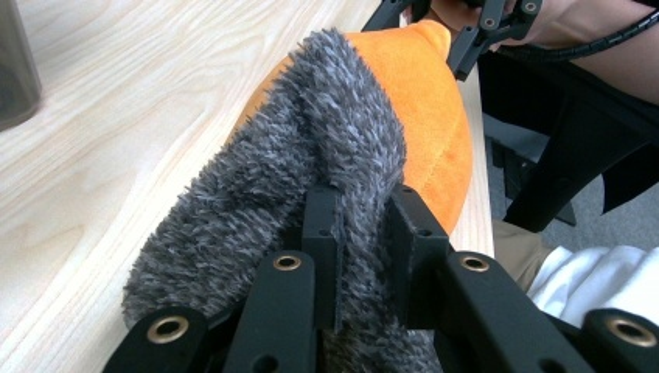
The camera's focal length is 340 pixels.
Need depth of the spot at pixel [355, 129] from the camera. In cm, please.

The camera is 8.9 cm from the spot at pixel [355, 129].

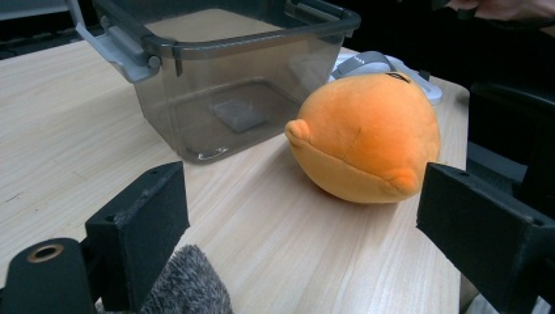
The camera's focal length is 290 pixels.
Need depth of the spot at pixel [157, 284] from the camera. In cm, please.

The camera is 17.2 cm from the spot at pixel [157, 284].

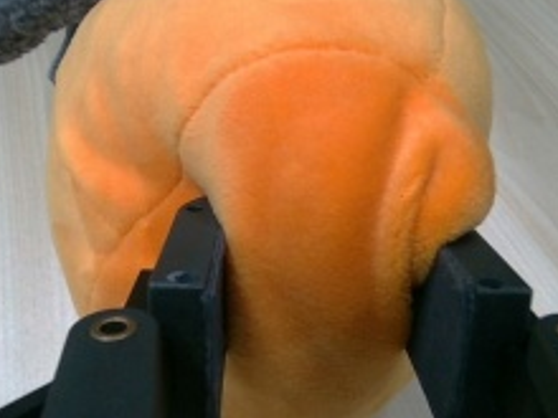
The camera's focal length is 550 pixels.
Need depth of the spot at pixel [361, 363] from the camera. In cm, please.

The camera is 9.1 cm from the spot at pixel [361, 363].

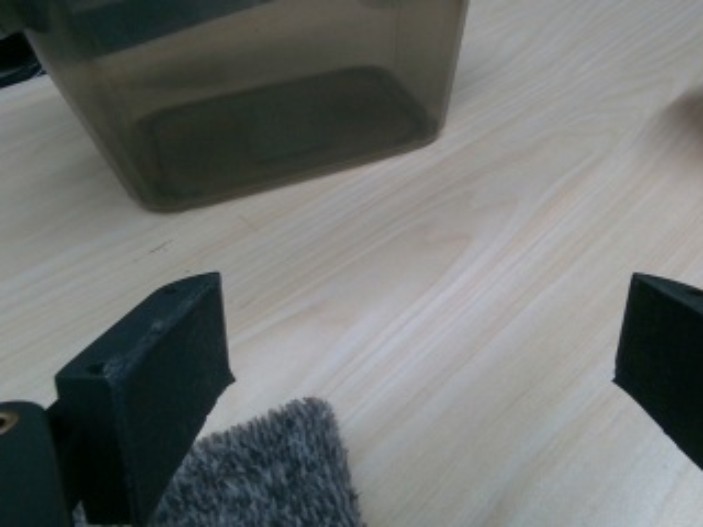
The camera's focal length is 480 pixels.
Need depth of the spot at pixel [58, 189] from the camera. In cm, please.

The camera is 29.8 cm from the spot at pixel [58, 189].

